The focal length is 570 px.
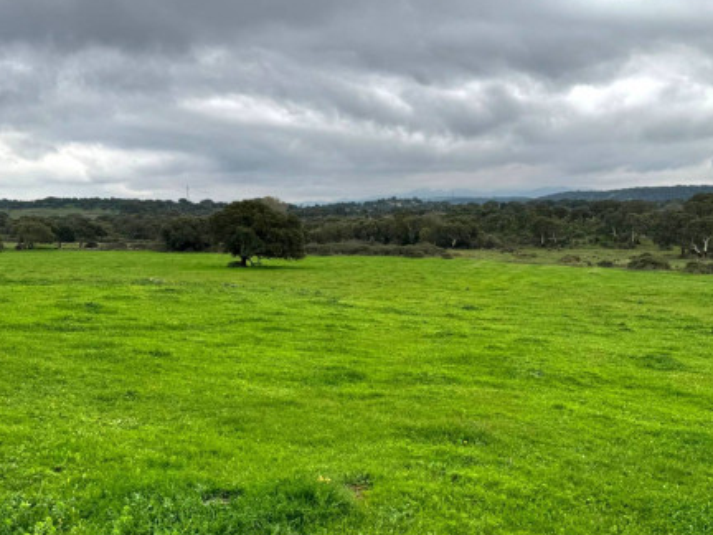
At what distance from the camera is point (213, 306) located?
111 feet

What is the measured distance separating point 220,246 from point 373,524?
7322 cm

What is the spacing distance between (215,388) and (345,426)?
4.71 meters

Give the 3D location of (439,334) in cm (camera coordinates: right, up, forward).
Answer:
(425, -341, 2860)

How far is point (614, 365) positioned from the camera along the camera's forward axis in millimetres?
23340

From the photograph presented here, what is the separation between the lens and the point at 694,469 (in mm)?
11886

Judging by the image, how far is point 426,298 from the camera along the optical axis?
47.8 m

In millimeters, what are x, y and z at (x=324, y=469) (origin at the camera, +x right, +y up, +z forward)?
(-573, -3716, 10447)

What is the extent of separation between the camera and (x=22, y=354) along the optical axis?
62.5 ft

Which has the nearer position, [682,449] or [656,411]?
[682,449]

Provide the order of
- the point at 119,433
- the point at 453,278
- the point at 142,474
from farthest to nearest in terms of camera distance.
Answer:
1. the point at 453,278
2. the point at 119,433
3. the point at 142,474

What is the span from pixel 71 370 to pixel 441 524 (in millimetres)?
13095

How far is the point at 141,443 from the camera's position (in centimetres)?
1150

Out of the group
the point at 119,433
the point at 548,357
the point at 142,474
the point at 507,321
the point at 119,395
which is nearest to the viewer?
the point at 142,474

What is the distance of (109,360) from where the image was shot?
1931 centimetres

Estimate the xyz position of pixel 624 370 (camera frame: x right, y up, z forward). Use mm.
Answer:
(10838, -4181, 22417)

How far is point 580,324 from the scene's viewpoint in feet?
116

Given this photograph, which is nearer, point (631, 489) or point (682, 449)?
point (631, 489)

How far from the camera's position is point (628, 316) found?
40020 mm

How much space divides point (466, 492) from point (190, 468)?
16.2ft

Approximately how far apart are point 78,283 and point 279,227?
1300 inches

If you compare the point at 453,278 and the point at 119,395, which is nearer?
the point at 119,395

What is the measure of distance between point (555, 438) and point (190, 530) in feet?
29.6
